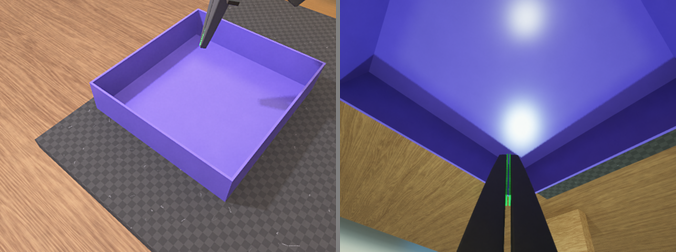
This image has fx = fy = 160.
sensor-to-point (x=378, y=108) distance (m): 0.22
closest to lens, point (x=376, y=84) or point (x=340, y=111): point (x=376, y=84)
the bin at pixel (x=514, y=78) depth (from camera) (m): 0.23
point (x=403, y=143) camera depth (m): 1.60
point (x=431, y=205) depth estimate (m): 2.36
